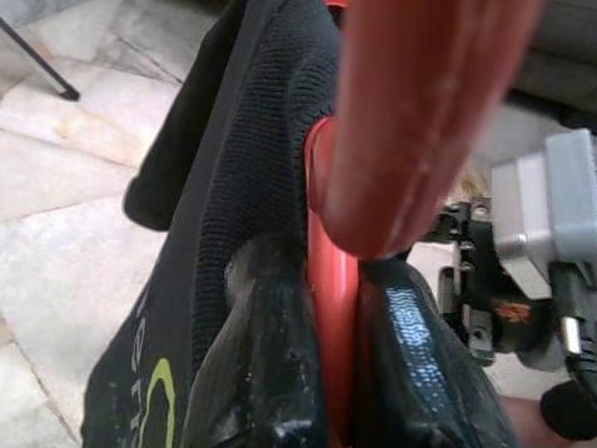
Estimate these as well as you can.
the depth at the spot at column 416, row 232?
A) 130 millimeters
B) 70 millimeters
B)
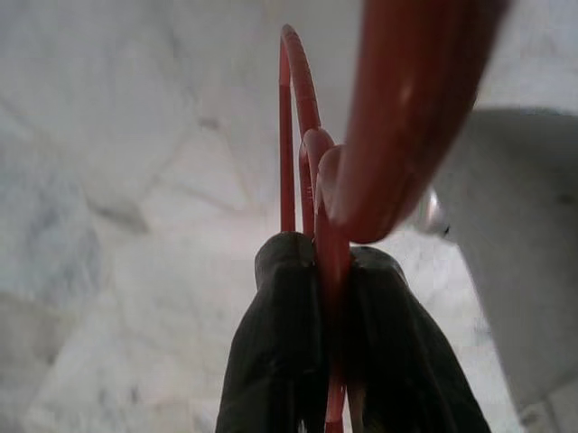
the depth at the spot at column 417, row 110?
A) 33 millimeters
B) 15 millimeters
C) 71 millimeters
C)
